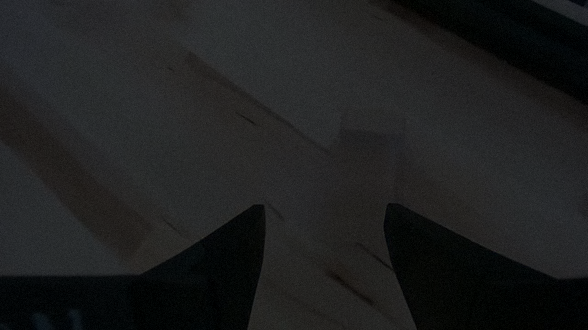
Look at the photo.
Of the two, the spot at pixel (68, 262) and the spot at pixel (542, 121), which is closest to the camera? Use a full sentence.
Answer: Comparing the spot at pixel (68, 262) with the spot at pixel (542, 121), the nearer to the camera is the spot at pixel (542, 121).
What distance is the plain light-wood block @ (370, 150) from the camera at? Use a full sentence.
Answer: The camera sees the plain light-wood block @ (370, 150) at a depth of 0.165 meters.
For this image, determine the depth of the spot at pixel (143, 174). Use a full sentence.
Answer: Looking through the camera, the spot at pixel (143, 174) is about 0.188 meters away.
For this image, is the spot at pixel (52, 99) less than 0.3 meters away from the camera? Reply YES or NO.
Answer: YES
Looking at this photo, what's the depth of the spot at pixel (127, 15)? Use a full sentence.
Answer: The estimated depth of the spot at pixel (127, 15) from the camera is 0.208 meters.
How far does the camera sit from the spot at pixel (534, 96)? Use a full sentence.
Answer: From the viewpoint of this photo, the spot at pixel (534, 96) is 0.154 meters away.
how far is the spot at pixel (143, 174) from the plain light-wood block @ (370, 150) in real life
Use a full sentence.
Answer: As the crow flies, the plain light-wood block @ (370, 150) to the spot at pixel (143, 174) is 0.140 meters.
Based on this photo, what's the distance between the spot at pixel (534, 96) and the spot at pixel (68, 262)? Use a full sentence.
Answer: A straight line from the spot at pixel (534, 96) to the spot at pixel (68, 262) would be 0.290 meters long.
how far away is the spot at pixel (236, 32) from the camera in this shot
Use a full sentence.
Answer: The z-distance from the camera to the spot at pixel (236, 32) is 0.190 meters.
